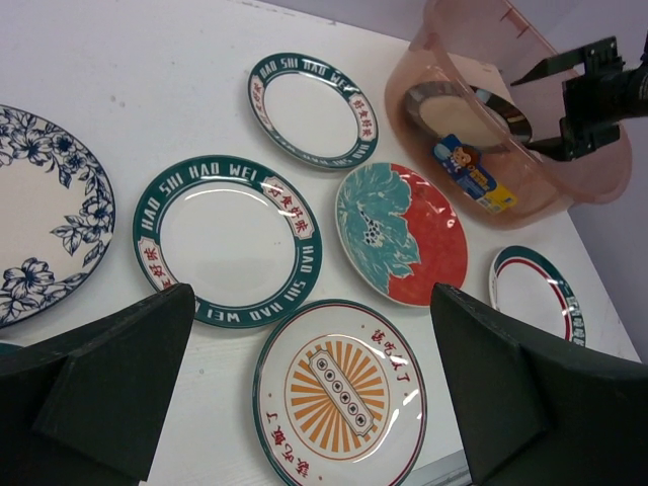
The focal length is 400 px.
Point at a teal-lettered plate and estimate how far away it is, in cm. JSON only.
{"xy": [307, 103], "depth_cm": 56.3}
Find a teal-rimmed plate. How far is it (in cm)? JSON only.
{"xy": [530, 291], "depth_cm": 61.6}
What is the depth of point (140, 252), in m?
0.37
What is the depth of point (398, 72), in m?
0.62
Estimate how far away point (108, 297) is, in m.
0.35
